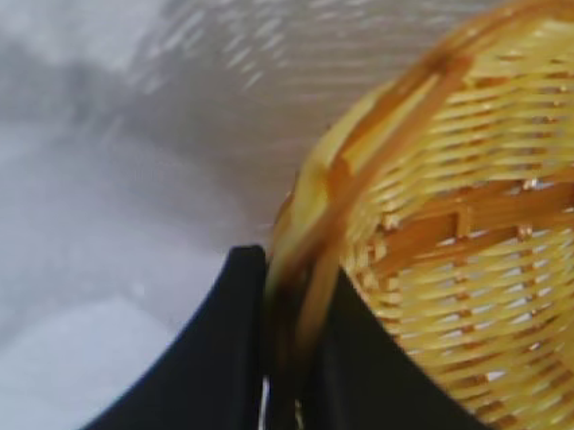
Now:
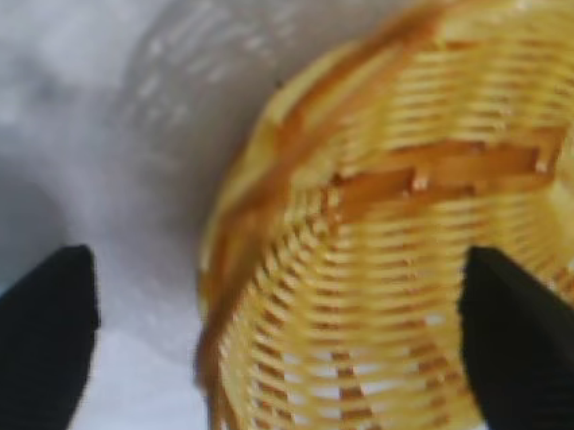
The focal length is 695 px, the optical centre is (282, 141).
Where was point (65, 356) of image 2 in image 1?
on the gripper
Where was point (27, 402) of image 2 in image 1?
on the gripper
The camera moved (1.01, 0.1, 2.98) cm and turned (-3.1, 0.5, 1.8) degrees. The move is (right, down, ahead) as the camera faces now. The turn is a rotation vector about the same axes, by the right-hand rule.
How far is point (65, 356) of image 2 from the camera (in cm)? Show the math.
In image 1: it moves with the camera, so can't triangulate
Estimated depth ≈ 10.8 cm
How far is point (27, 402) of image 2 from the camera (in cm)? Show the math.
In image 1: it moves with the camera, so can't triangulate
Estimated depth ≈ 9.4 cm
